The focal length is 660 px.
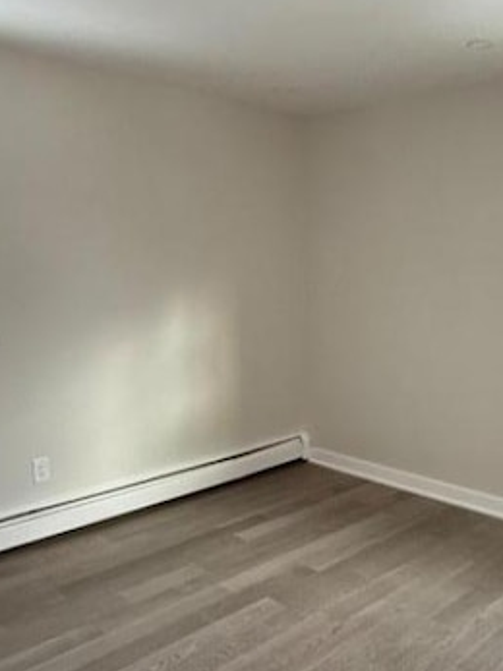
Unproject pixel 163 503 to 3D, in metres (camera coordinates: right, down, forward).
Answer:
(-0.50, 1.05, 4.10)

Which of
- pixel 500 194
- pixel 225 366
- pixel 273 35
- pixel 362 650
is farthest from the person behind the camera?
pixel 225 366

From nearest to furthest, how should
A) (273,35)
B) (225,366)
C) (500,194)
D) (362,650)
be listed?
(362,650)
(273,35)
(500,194)
(225,366)

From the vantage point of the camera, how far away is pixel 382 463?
435 centimetres

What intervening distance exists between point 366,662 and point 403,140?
118 inches

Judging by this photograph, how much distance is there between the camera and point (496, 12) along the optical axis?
257 cm

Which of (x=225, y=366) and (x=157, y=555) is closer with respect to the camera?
(x=157, y=555)

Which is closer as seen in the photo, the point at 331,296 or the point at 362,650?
the point at 362,650

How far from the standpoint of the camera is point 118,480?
13.0 ft

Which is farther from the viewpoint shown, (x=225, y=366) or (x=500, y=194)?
(x=225, y=366)

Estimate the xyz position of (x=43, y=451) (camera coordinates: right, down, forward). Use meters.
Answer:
(-1.07, 0.64, 3.68)

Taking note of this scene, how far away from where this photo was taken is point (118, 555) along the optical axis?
3.41 metres

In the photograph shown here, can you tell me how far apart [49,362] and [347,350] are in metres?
1.93

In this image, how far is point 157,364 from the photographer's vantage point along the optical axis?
4.07 m

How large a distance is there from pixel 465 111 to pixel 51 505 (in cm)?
318

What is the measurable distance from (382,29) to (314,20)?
1.02 ft

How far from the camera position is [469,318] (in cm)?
375

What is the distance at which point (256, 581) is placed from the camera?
3042mm

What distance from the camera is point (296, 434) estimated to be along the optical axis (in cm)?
484

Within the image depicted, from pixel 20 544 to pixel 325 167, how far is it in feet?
9.78

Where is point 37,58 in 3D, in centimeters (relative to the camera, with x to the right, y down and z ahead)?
(-101, -135, 353)

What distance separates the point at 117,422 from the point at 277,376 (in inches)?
49.1

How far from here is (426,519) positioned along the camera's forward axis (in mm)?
3673
